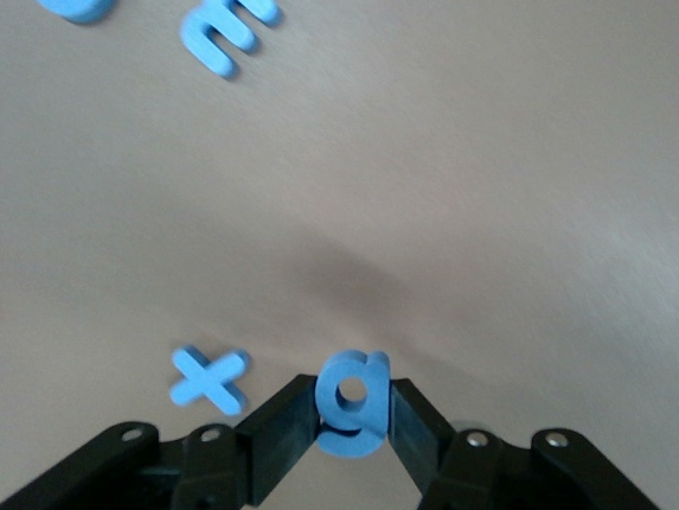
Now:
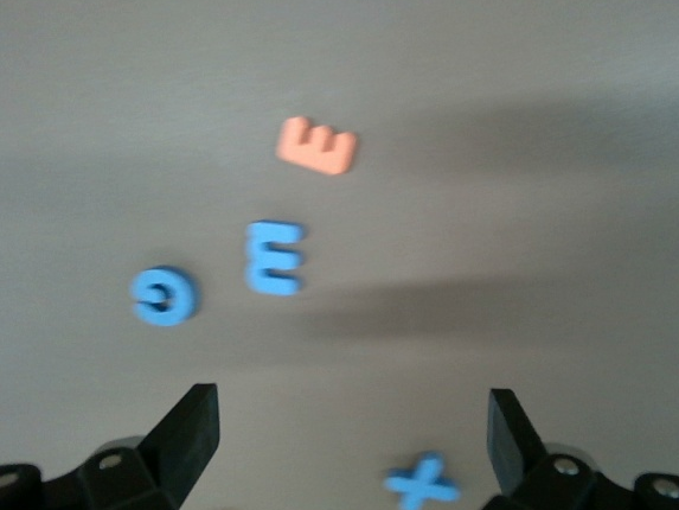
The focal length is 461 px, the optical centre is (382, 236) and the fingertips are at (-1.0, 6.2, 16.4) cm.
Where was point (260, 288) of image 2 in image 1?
[189, 43]
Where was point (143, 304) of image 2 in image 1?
out of view
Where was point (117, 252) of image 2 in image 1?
out of view
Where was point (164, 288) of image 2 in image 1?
out of view
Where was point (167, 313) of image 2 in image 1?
out of view
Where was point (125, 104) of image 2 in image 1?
out of view
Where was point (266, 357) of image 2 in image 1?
[138, 126]
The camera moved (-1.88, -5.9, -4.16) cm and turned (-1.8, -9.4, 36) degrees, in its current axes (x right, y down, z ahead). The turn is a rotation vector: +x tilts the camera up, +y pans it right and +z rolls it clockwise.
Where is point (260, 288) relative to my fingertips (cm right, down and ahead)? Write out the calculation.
Same point in image 1: (189, 43)
Lens distortion: small
With the camera's turn undone = (189, 43) rotated by (1.8, 9.4, -36) degrees = (193, 161)
Disparity in y = 161 − 288 = -127 px
Pixels from centre = 161 − 236 = -75 px
Depth = (focal length × move down − pixels from centre × move ahead) / disparity = (461 × (-5.9) − (-75) × (-4.16)) / (-127) = (-2719.9 − 312) / (-127) = -3031.9 / (-127) = 23.9 cm
Right of the camera = (x − centre x) × depth / focal length = (260 − 382) × 23.9 / 461 = -6.3 cm
Down from the camera = (y − centre y) × depth / focal length = (288 − 236) × 23.9 / 461 = 2.7 cm
From the fingertips = (right, down, depth) − fingertips = (-6.3, 2.7, 23.9) − (-1.0, 6.2, 16.4) = (-5.3, -3.5, 7.5) cm
Would the fingertips close on that exact spot? no
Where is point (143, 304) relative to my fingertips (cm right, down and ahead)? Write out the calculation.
Same point in image 1: out of view, so can't triangulate
Estimated depth ≈ 24.2 cm
Right of the camera ≈ -12.7 cm
Down from the camera ≈ 3.6 cm
From the fingertips = (right, down, depth) − fingertips = (-12.7, 3.6, 24.2) − (-1.0, 6.2, 16.4) = (-11.7, -2.6, 7.8) cm
Would the fingertips close on that exact spot? no
